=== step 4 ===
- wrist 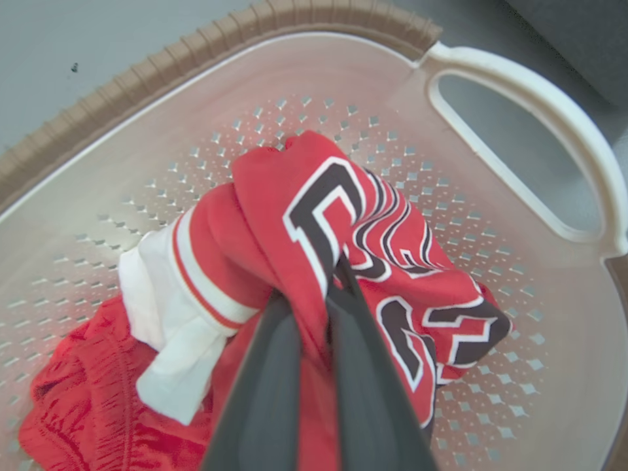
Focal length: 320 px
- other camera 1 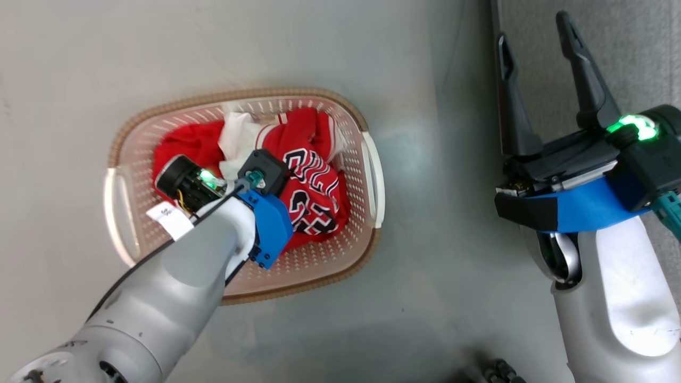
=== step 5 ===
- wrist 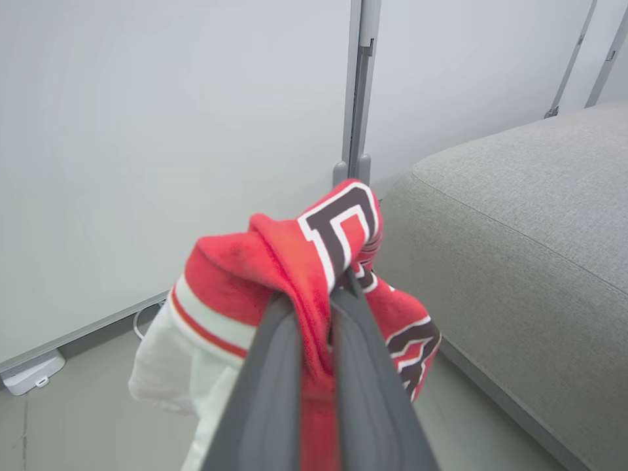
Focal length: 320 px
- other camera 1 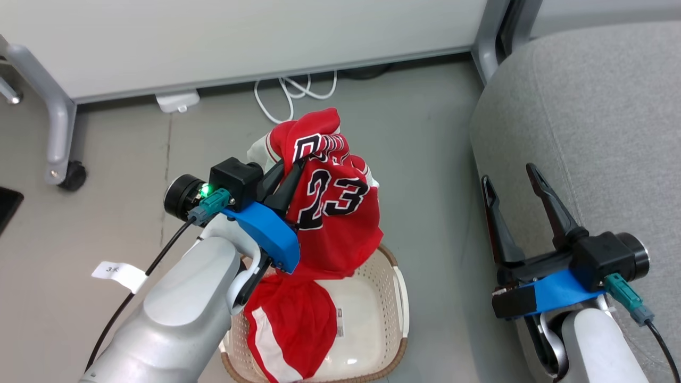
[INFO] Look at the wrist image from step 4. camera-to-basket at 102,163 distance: 135 mm.
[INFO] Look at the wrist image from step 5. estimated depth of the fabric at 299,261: 81 mm.
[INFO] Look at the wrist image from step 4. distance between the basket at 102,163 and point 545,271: 209 mm.
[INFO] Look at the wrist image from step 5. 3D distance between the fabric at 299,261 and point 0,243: 591 mm.
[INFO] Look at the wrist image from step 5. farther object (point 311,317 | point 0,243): Point 0,243.
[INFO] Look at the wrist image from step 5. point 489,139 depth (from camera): 616 mm.
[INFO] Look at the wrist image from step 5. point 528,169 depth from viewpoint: 472 mm.
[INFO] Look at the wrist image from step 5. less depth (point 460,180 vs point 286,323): Point 286,323.
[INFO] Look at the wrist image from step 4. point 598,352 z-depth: 132 mm.
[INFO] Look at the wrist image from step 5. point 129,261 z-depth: 594 mm.
